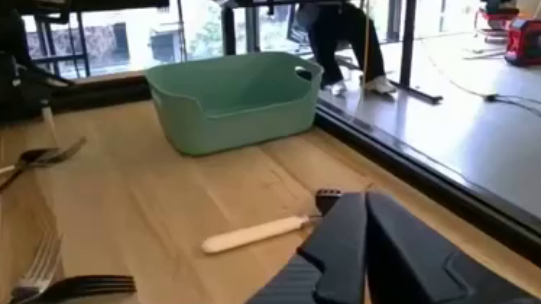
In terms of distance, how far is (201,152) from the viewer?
0.561 meters

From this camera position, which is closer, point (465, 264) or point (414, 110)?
point (465, 264)

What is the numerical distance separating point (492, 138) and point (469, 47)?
6.789 ft

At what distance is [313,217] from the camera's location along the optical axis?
1.408 ft

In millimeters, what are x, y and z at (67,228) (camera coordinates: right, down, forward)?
(-177, 66, 436)

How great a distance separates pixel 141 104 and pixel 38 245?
353 millimetres

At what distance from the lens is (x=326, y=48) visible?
3.154 m

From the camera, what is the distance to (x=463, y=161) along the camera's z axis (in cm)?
240.3

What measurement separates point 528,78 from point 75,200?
396.9 centimetres

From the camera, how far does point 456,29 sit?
183.28 inches

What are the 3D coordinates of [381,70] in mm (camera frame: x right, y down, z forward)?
(836, -616, 3447)

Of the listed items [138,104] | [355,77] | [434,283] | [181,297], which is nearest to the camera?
[434,283]

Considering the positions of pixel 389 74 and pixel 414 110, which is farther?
pixel 389 74

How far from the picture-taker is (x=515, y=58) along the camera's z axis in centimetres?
402.2

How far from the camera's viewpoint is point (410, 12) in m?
3.246

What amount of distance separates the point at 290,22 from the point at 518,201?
6.980ft

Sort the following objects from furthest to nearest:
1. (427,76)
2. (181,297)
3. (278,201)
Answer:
1. (427,76)
2. (278,201)
3. (181,297)

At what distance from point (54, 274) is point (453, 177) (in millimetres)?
357

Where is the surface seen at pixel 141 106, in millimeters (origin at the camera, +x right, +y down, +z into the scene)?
(-192, -69, 726)

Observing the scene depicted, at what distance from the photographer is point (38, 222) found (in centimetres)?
44.5

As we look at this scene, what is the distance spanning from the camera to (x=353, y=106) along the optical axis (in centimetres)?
316.8

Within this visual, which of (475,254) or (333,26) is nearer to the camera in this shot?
(475,254)

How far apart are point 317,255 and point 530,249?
0.357 meters
